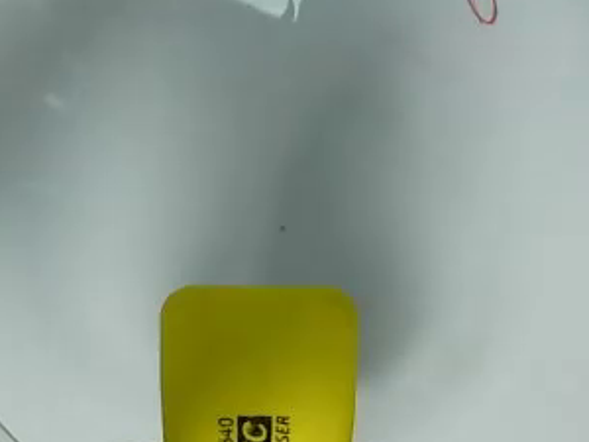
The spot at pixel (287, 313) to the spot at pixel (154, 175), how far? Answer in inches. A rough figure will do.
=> 4
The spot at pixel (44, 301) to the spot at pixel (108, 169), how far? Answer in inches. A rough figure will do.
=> 3
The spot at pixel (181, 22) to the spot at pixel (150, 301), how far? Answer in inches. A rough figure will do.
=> 6
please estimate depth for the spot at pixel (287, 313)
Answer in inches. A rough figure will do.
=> 4
